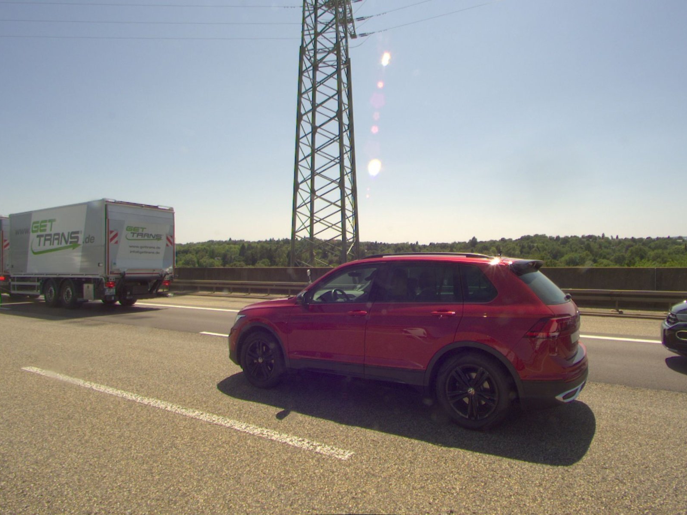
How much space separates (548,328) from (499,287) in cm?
55

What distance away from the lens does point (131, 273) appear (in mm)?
14723

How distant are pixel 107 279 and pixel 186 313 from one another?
2863 mm

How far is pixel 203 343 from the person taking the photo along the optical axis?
851 centimetres

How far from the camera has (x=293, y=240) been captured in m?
48.2

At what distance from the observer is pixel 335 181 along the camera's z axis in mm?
47138

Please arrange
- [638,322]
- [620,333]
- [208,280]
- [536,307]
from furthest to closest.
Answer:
1. [208,280]
2. [638,322]
3. [620,333]
4. [536,307]

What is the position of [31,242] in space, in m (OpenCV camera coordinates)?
(-12.27, -0.57, 17.00)

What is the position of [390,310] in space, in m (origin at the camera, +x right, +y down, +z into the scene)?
(0.49, 0.53, 4.37)

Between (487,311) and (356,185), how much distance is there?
4908 centimetres

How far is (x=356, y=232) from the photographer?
172ft

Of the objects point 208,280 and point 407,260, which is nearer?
point 407,260

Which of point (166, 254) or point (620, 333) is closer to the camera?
point (620, 333)

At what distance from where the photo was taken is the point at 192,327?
35.1ft

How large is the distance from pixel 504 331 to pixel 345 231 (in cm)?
4305

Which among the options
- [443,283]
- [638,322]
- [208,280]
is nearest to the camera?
[443,283]

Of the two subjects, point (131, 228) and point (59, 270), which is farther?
point (59, 270)

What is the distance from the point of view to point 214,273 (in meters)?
24.4

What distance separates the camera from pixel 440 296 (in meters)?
4.10

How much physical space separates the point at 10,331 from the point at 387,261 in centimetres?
1017

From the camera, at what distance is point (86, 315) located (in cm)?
1342

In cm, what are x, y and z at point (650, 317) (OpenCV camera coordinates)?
(869, 164, 1167)

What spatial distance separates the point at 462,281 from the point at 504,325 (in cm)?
58
